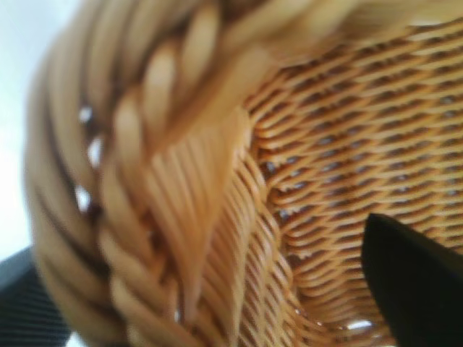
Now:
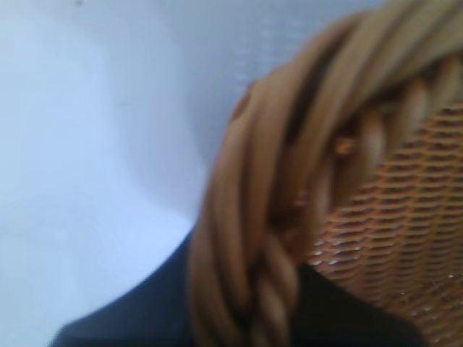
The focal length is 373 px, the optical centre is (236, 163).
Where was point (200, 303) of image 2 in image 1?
on the gripper
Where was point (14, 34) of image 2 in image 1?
out of view
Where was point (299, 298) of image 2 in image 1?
on the gripper
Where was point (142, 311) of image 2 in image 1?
on the gripper
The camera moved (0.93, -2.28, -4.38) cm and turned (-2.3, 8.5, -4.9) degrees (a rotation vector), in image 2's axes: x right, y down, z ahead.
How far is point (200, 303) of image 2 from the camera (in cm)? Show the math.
In image 1: it moves with the camera, so can't triangulate
Estimated depth ≈ 7.2 cm
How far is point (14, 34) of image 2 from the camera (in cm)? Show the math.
In image 1: out of view, so can't triangulate
Estimated depth ≈ 14.0 cm
